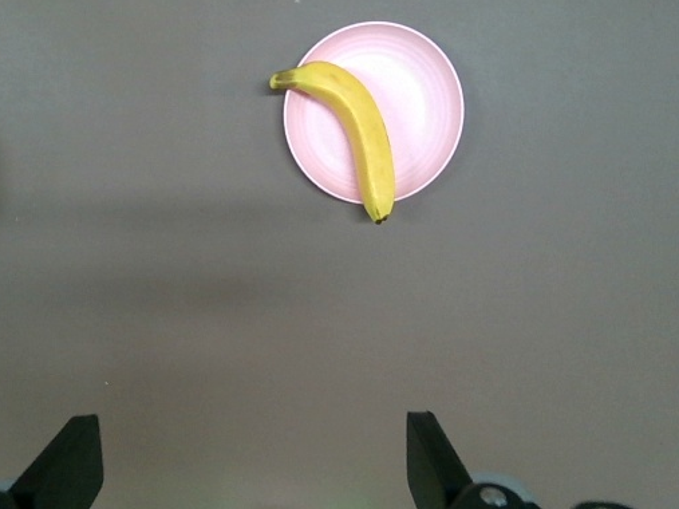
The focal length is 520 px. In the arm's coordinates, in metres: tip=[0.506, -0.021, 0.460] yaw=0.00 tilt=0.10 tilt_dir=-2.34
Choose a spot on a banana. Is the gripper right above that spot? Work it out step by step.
Banana: at (352, 133)
Spot straight below the gripper: (303, 209)
Offset right in the picture ≈ 0.056 m
Offset up in the picture ≈ 0.088 m
Picture right, in the arm's axes = (cos(yaw), sin(yaw)) = (cos(0.00), sin(0.00)) = (1.000, 0.000)
Picture up, in the arm's axes = (-sin(yaw), cos(yaw)) = (0.000, 1.000)
Move = offset right × picture right + offset up × picture up = 0.056 × (1.000, 0.000) + 0.088 × (0.000, 1.000) = (0.056, 0.088) m
Goal = tip + move = (0.506, -0.021) + (0.056, 0.088) = (0.562, 0.067) m
Length of the move = √(0.056² + 0.088²) = 0.104 m
Lined up (within 0.02 m)? 0.104 ≥ 0.02, so no
